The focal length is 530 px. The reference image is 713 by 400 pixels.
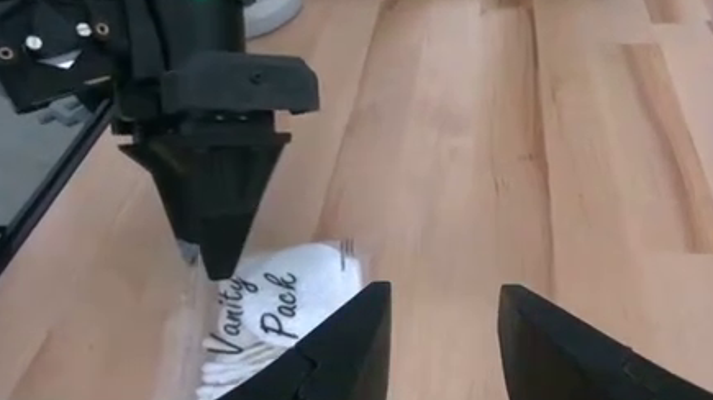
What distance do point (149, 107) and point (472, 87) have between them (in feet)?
0.767

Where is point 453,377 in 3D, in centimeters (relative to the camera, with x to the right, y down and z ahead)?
(4.6, 8.4, 24.7)

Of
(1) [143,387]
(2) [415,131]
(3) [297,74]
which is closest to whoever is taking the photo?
(3) [297,74]

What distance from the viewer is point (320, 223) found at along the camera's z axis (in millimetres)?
328

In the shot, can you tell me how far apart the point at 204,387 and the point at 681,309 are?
233 millimetres

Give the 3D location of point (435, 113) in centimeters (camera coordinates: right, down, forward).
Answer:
(5.7, -6.2, 37.9)

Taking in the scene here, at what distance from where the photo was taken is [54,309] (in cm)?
32.1

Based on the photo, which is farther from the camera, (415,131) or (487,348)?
(415,131)

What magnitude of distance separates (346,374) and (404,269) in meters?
0.229

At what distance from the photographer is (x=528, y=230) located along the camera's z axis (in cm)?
29.6

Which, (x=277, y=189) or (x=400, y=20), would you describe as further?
(x=400, y=20)

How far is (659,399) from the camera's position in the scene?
58mm

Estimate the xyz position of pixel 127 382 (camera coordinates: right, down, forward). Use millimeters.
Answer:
(-116, 93, 279)

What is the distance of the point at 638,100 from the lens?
35.3cm

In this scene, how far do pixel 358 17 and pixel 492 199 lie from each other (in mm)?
253

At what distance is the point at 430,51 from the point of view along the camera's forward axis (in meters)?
0.433

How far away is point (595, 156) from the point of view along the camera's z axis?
32.5 centimetres

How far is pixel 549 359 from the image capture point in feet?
0.249

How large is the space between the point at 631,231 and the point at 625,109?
4.28 inches

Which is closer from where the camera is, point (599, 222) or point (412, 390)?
point (412, 390)

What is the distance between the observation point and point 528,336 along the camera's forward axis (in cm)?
8.4

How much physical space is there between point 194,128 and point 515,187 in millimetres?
190

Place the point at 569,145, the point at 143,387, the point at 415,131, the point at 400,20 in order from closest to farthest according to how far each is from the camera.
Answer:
the point at 143,387
the point at 569,145
the point at 415,131
the point at 400,20
